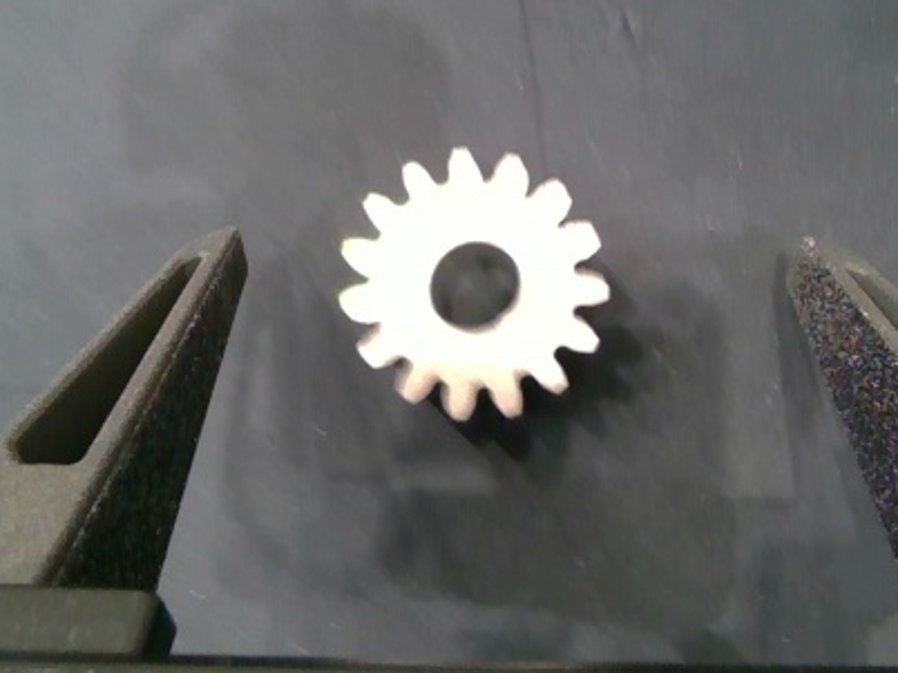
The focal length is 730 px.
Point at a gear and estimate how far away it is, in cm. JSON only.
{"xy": [465, 211], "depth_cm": 11.8}
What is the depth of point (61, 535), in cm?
6.8
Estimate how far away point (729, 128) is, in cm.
14.1
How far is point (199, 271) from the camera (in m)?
0.11
